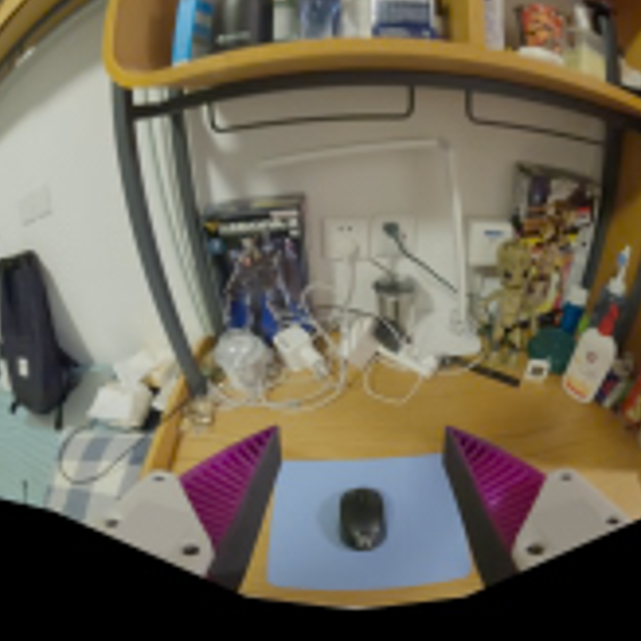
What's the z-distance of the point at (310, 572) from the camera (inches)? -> Seen from the camera, the point at (310, 572) lies at a depth of 14.0 in.
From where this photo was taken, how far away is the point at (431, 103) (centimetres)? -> The estimated depth of the point at (431, 103) from the camera is 49.8 cm.
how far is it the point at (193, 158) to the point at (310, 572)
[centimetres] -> From the point at (193, 158) to the point at (310, 572) it is 72.8 cm.
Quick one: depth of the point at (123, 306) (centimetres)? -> The distance from the camera to the point at (123, 306) is 80.8 cm.
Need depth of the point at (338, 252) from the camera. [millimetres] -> The point at (338, 252) is at a depth of 680 mm.
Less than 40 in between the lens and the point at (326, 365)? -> yep
